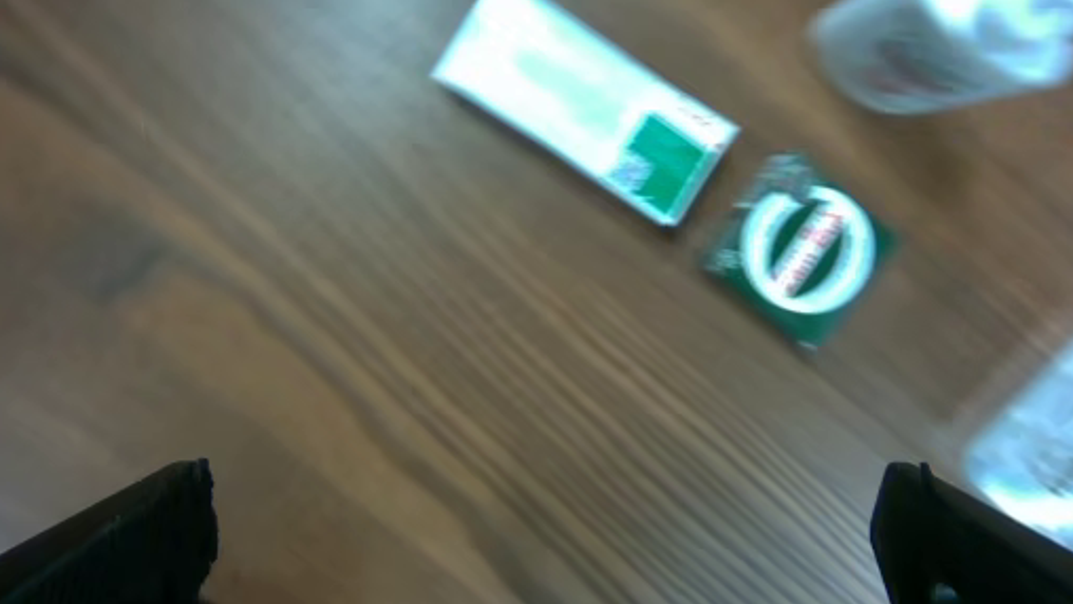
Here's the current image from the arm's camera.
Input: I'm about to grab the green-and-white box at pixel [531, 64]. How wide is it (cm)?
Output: 5.0 cm.
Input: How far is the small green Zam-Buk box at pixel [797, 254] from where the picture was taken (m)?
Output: 0.298 m.
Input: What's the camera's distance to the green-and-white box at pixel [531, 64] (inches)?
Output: 11.3 in.
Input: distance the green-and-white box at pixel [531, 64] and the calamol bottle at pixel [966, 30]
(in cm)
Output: 15.9 cm.
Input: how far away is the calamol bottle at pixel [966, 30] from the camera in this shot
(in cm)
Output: 22.5 cm.
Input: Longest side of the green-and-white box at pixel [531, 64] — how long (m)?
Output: 0.121 m.
